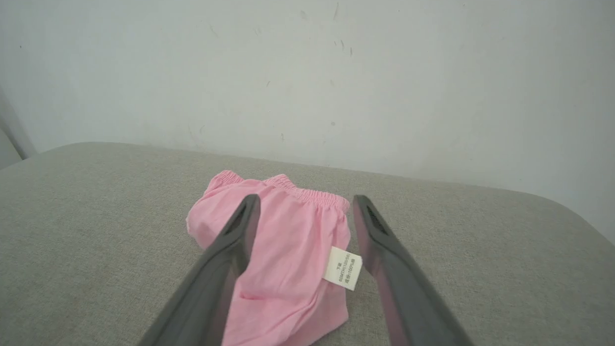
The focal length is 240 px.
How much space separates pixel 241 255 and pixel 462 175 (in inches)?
23.70

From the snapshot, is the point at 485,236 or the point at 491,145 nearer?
the point at 485,236

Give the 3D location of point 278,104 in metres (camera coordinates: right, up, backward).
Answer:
(-0.068, 0.159, -0.582)

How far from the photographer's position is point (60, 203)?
32.7cm

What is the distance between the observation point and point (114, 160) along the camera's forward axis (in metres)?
0.463

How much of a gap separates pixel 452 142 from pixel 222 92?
0.538 meters

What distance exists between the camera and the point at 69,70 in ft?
2.243

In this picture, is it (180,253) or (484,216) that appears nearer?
(180,253)

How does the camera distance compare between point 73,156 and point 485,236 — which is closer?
point 485,236

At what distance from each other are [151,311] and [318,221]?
6.44 inches

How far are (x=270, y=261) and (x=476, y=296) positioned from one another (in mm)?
198

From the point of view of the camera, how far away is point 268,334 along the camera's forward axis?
0.161m

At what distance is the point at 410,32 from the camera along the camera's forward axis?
1.494ft

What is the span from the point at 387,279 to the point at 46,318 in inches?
11.62

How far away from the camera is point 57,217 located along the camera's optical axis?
0.302 meters

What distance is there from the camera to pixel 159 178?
0.393 meters

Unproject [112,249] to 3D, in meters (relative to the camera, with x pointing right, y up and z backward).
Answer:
(-0.212, -0.083, -0.255)

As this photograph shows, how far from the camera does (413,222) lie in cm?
31.0

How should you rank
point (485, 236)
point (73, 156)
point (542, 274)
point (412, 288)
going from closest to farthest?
point (412, 288)
point (542, 274)
point (485, 236)
point (73, 156)

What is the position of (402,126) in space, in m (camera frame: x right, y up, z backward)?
(0.207, 0.101, -0.535)

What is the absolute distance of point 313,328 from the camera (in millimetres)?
178

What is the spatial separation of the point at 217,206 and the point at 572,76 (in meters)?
0.625

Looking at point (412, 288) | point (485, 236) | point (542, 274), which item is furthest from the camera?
point (485, 236)
